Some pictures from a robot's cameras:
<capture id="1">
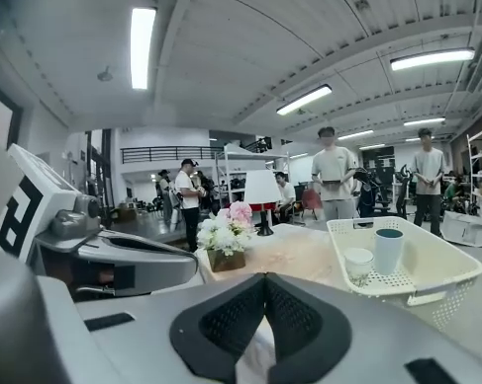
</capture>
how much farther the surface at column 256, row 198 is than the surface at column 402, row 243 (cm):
51.5
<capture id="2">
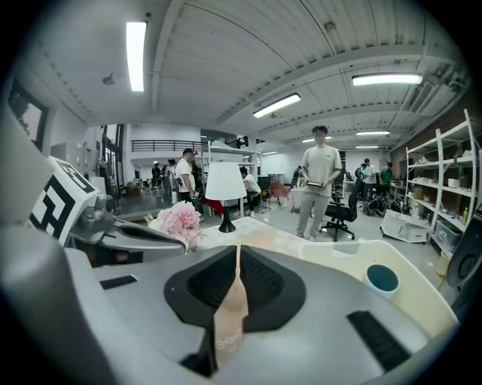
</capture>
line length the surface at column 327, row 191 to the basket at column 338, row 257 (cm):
145.4
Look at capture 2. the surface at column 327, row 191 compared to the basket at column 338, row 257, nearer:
basket at column 338, row 257
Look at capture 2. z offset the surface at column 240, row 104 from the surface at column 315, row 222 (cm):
95.5
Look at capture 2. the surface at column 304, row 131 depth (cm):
411.2
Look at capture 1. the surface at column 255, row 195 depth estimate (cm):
75.6
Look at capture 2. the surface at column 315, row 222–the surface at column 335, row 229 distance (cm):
81.5
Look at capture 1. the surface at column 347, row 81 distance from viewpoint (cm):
200.9
